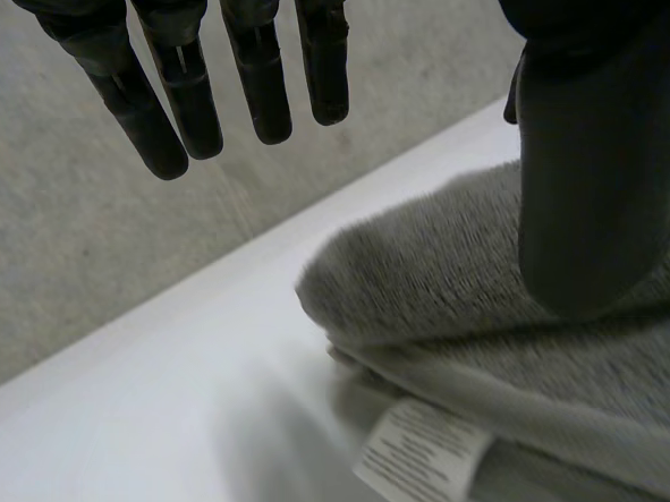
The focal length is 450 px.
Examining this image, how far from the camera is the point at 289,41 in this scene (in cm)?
67.1

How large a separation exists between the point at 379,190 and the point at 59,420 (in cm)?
47.8

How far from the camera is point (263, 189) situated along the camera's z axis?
68.5 cm

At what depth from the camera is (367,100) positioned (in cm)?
74.1

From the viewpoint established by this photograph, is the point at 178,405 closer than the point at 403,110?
Yes

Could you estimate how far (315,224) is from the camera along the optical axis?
0.637m

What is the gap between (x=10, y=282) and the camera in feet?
1.830

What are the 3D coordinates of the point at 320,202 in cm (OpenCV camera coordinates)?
(-2.4, -7.9, 72.2)

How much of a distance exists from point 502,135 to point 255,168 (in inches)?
14.85

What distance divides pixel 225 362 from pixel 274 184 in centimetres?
38.1

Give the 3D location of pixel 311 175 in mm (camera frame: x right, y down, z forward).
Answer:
(-39, -123, 715)

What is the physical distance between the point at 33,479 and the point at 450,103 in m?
0.789

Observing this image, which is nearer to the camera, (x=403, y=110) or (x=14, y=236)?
(x=14, y=236)

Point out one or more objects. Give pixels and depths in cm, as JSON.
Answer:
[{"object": "grey wall", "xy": [66, 234], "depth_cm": 57.7}]

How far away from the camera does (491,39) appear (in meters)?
0.833

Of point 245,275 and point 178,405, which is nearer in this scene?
point 178,405

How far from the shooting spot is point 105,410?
1.218 feet

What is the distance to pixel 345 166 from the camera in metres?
0.739
